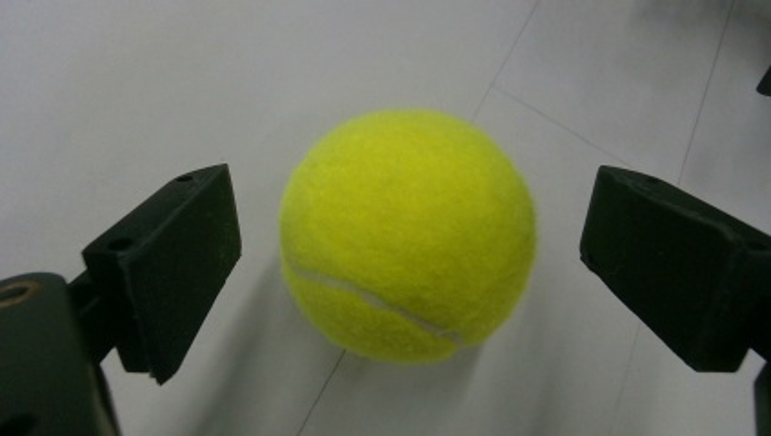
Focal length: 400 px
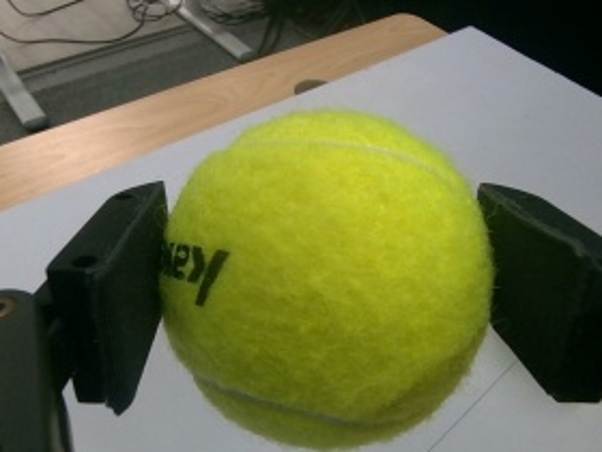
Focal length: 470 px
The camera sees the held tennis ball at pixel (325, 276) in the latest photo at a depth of 3.1 inches.
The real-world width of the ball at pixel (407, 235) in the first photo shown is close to 2.3 inches.
